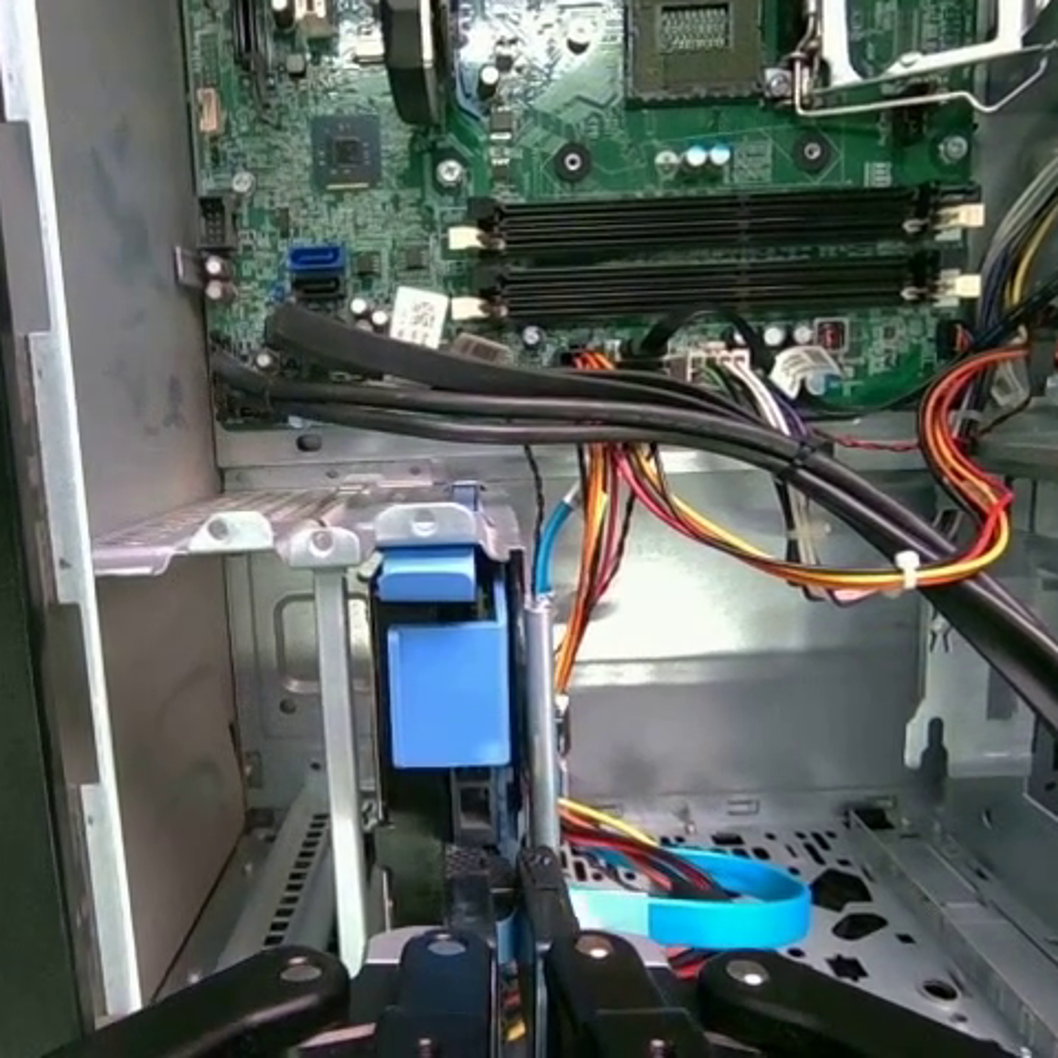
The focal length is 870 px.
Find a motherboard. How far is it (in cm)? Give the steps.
Position in the image: (596, 166)
Opposite edges: (201, 204), (951, 204)
Span in pixels = 951 - 201 = 750 px
True span ~ 23.0 cm
Distance = focal length * true span / span in pixels = 870 * 23.0 / 750 = 26.7 cm
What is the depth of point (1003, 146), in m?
0.279
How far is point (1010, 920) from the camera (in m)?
0.256
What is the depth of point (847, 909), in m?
0.265
